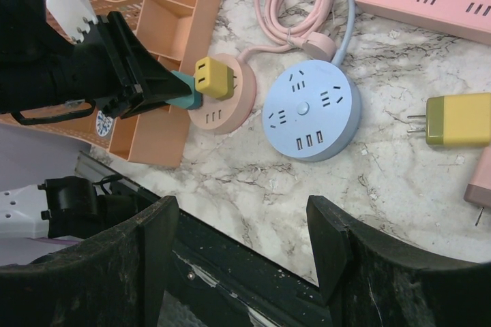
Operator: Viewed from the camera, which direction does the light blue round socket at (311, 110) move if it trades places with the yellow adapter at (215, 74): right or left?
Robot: Left.
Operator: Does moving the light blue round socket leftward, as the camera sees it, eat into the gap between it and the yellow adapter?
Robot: Yes.
